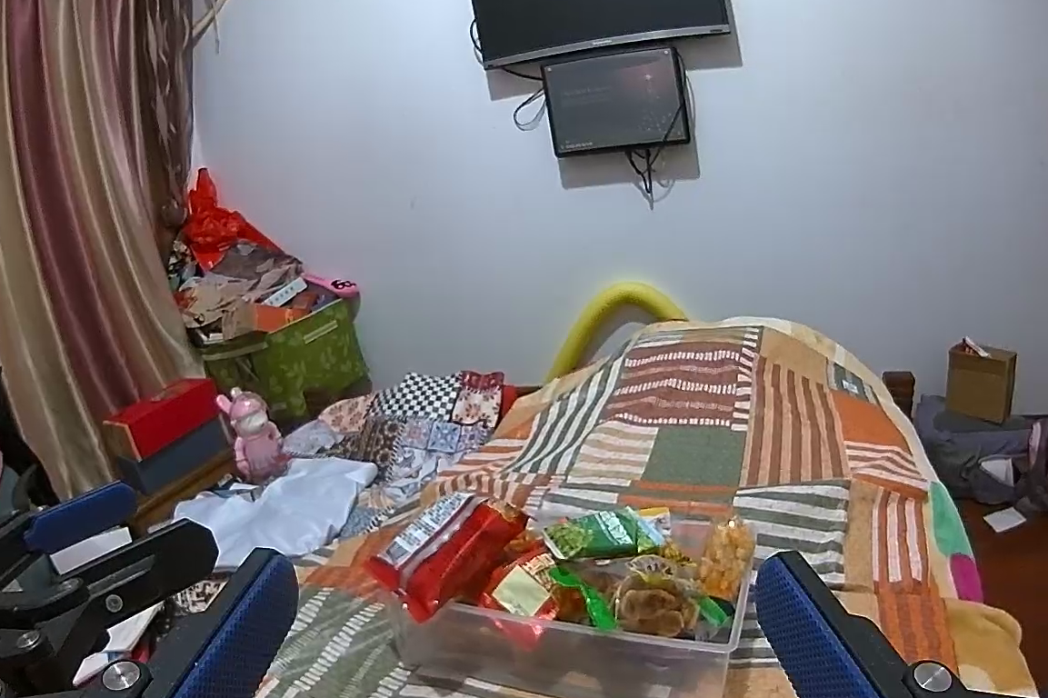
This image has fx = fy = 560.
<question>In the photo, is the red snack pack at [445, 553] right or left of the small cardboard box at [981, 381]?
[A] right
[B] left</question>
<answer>B</answer>
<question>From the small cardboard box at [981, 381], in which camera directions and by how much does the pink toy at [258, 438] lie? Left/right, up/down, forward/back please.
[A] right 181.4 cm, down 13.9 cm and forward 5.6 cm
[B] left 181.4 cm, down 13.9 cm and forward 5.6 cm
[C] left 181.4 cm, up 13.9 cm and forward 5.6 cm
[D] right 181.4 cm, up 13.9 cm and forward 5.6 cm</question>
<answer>B</answer>
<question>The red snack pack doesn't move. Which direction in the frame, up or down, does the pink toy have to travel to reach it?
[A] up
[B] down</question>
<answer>B</answer>
